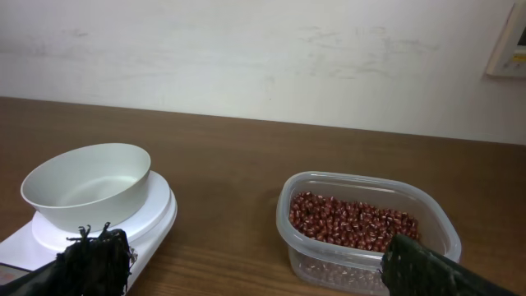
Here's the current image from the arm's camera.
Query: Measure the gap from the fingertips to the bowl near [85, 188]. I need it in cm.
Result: 31.4
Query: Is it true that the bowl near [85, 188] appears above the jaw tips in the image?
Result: yes
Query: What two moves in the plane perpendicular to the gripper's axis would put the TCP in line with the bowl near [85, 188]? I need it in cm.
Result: 21.6 left and 10.9 down
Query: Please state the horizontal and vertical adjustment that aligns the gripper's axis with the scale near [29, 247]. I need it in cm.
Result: 23.5 left and 13.3 down
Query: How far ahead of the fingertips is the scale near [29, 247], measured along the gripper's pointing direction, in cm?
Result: 12.9
